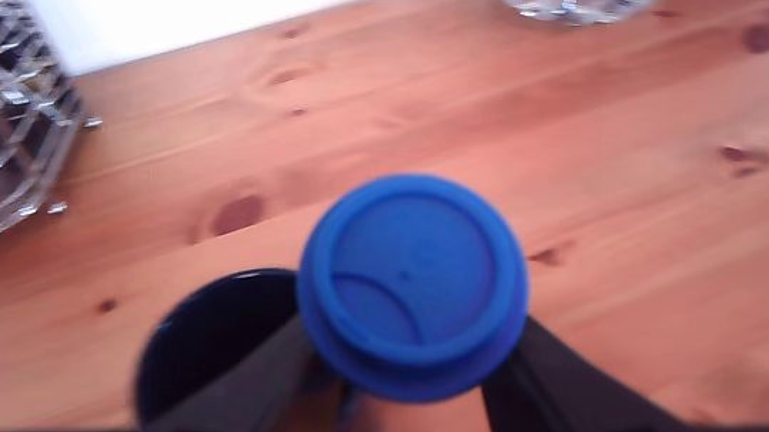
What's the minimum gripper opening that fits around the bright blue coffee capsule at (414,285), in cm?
About 3.5cm
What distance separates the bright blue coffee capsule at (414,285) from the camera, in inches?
About 3.8in
